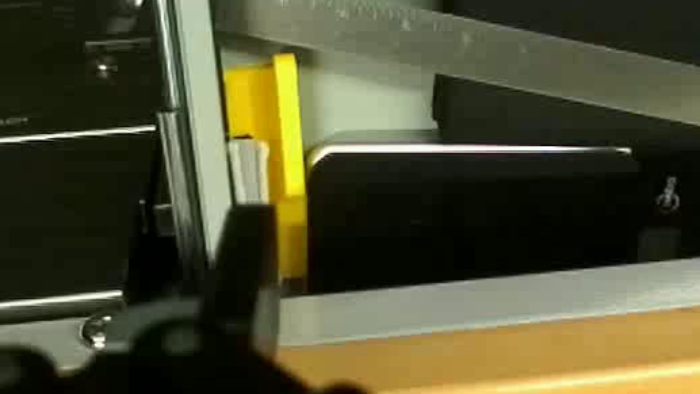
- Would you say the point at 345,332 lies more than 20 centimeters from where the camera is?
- Yes
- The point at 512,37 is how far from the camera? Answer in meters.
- Roughly 0.411 meters from the viewpoint.
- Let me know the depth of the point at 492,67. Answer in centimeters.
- Somewhere near 41.7 centimeters.
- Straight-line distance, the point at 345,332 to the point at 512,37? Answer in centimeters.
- Somewhere around 14.1 centimeters.
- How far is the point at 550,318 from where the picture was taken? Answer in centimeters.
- Its depth is about 41.8 centimeters.
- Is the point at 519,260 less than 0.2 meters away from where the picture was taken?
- No
